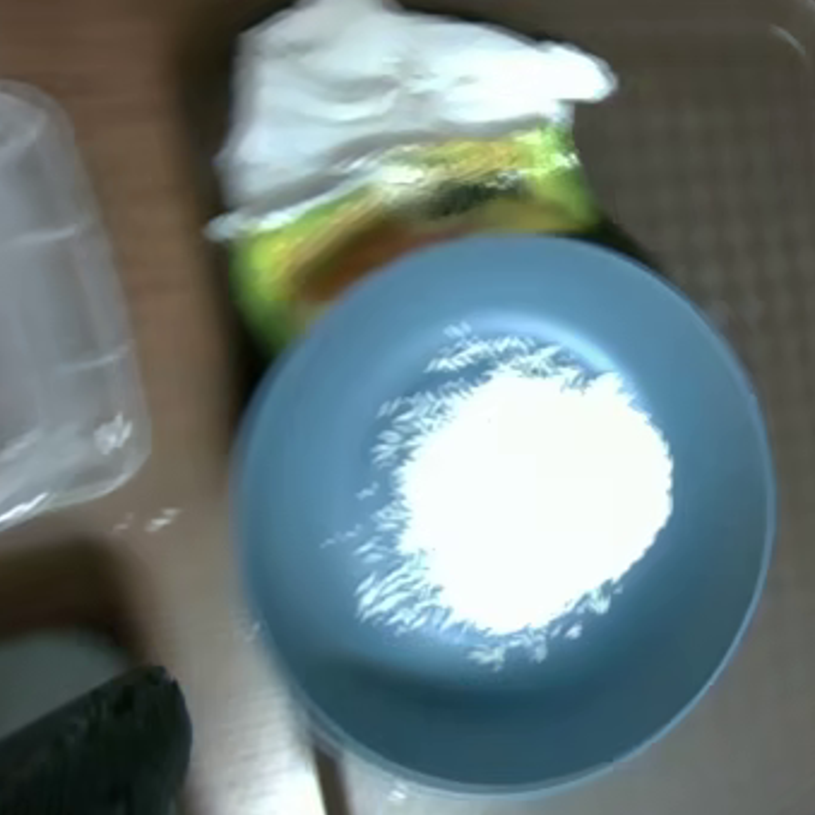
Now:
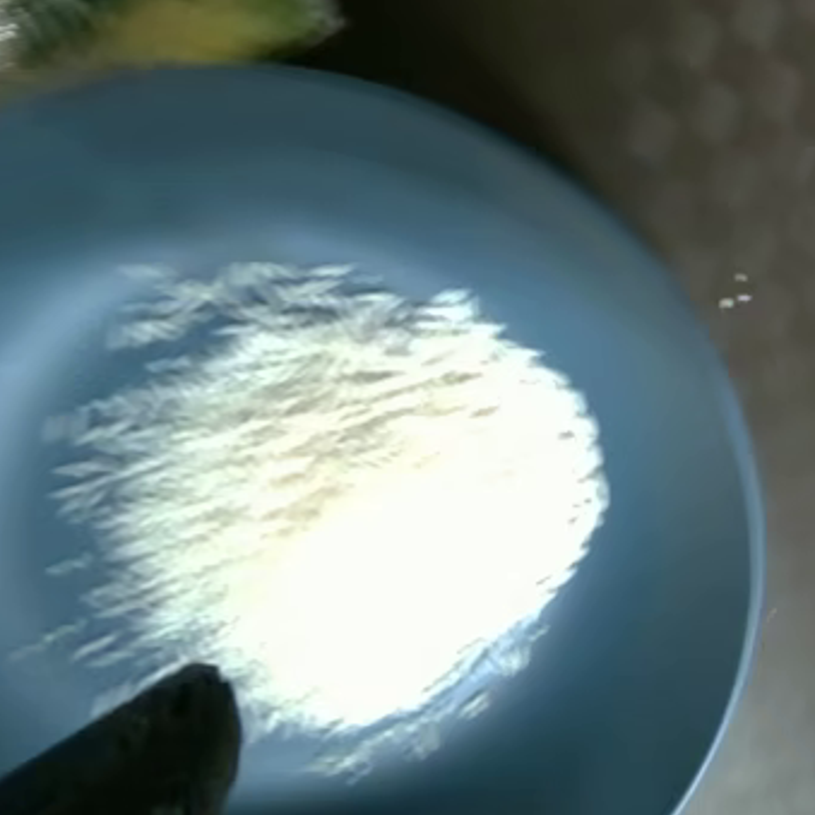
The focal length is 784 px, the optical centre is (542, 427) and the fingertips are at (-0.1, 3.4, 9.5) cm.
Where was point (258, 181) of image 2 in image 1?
[533, 295]
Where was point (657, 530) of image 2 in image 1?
[700, 531]
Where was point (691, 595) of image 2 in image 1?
[714, 581]
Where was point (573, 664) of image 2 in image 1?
[633, 618]
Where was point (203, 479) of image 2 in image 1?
[448, 456]
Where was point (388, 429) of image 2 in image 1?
[557, 443]
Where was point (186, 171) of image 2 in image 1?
[504, 284]
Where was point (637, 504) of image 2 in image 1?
[689, 515]
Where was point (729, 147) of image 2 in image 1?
[757, 328]
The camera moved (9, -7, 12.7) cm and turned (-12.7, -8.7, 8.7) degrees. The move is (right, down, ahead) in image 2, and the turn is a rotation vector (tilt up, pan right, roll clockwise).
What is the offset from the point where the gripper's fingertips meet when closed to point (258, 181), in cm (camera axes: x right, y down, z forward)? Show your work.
Match in image 1: (533, 295)
Lens distortion: small
Without the rotation = (533, 295) rotated by (12.7, 8.7, -8.7) degrees = (621, 98)
Shift in x = 621 - 258 = 363 px
Pixels from centre = 621 - 542 = 79 px
Depth = (focal length · move right - pixels from centre · move ahead) / shift = (784 · 9 - 79 · 12.7) / 363 = (7056 - 1003.3) / 363 = 6052.7 / 363 = 16.7 cm
Right of the camera = (x - centre x) · depth / focal length = (258 - 542) · 16.7 / 784 = -6.0 cm
Down from the camera = (y - centre y) · depth / focal length = (181 - 427) · 16.7 / 784 = -5.2 cm
From the fingertips = (right, down, depth) - fingertips = (-6.0, -5.2, 16.7) - (-0.1, 3.4, 9.5) = (-5.9, -8.6, 7.2) cm
Would closing now pinch that exact spot? no
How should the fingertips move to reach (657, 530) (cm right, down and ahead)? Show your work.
Match in image 1: (700, 531)
Lens distortion: small
Without the rotation = (700, 531) rotated by (12.7, 8.7, -8.7) degrees = (830, 322)
Shift in y = 322 - 530 = -208 px
Pixels from centre = 322 - 427 = -105 px
Depth = (focal length · move down - pixels from centre · move ahead) / shift = (784 · (-7) - (-105) · 12.7) / (-208) = (-5488 - (-1333.5)) / (-208) = -4154.5 / (-208) = 20.0 cm
Right of the camera = (x - centre x) · depth / focal length = (657 - 542) · 20.0 / 784 = 2.9 cm
Down from the camera = (y - centre y) · depth / focal length = (530 - 427) · 20.0 / 784 = 2.6 cm
From the fingertips = (right, down, depth) - fingertips = (2.9, 2.6, 20.0) - (-0.1, 3.4, 9.5) = (3.0, -0.8, 10.5) cm
Would closing now pinch that exact spot? no
